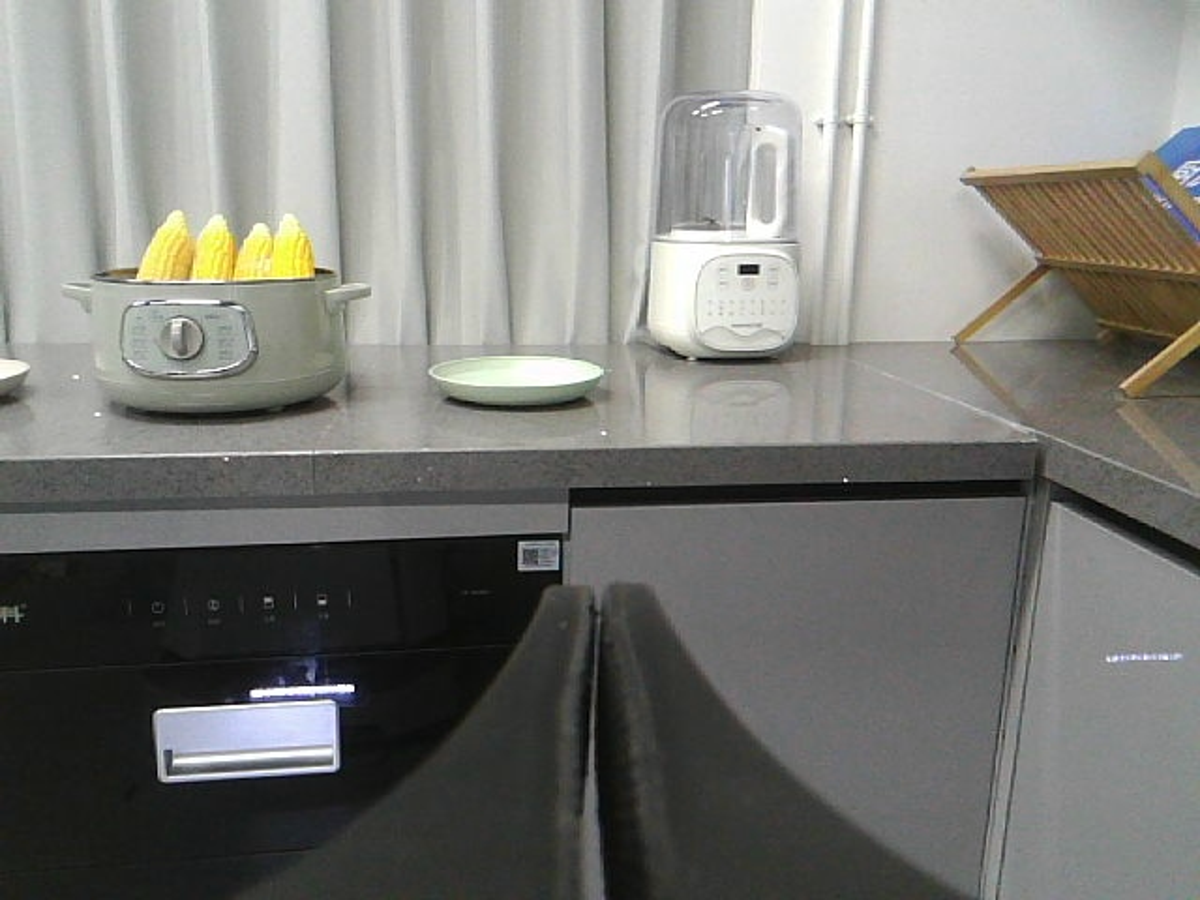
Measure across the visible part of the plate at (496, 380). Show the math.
Actual size ~ 18.1 cm
Edge pixels: (434, 380), (599, 380)
Apparent size = 599 - 434 = 165 px
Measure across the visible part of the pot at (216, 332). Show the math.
Actual size ~ 12.5 cm
Edge pixels: (216, 282), (216, 411)
Apparent size = 411 - 282 = 129 px
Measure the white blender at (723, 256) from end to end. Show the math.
Actual size ~ 36.8 cm
Edge pixels: (722, 357), (725, 93)
Apparent size = sqrt((725 - 722)**2 + (357 - 93)**2) = 264 px
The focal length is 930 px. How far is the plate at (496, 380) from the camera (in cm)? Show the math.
Depth = focal length * actual size / apparent size = 930 * 18.1 / 165 = 102.0 cm
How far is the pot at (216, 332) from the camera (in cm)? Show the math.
Depth = focal length * actual size / apparent size = 930 * 12.5 / 129 = 90.1 cm
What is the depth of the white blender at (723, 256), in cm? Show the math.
Depth = focal length * actual size / apparent size = 930 * 36.8 / 264 = 129.6 cm
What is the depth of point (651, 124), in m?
1.412
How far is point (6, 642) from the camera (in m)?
0.837
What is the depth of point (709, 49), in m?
1.441
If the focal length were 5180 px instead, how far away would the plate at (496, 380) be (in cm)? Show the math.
Depth = focal length * actual size / apparent size = 5180 * 18.1 / 165 = 568.2 cm
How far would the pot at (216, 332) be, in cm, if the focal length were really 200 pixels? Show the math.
Depth = focal length * actual size / apparent size = 200 * 12.5 / 129 = 19.4 cm
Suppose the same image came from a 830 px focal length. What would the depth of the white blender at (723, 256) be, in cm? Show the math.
Depth = focal length * actual size / apparent size = 830 * 36.8 / 264 = 115.7 cm
